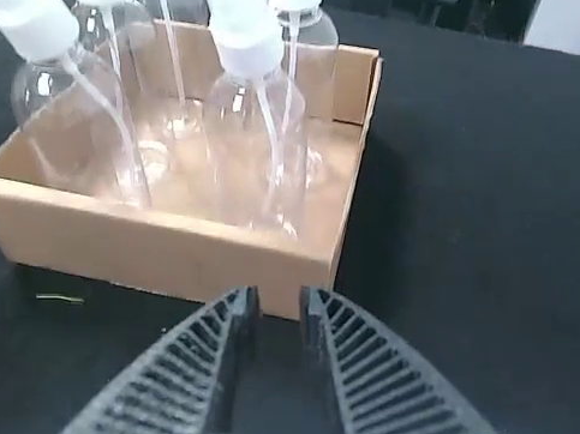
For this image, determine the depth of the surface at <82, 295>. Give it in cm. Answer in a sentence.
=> I'd estimate 24.7 centimeters.
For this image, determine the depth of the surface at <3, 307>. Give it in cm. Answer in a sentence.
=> I'd estimate 24.5 centimeters.
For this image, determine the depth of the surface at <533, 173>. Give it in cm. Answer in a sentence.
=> I'd estimate 29.3 centimeters.
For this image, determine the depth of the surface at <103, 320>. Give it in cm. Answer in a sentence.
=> I'd estimate 23.9 centimeters.
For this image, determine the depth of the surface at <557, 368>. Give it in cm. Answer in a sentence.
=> I'd estimate 22.2 centimeters.
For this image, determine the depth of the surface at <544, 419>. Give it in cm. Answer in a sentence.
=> I'd estimate 21.0 centimeters.
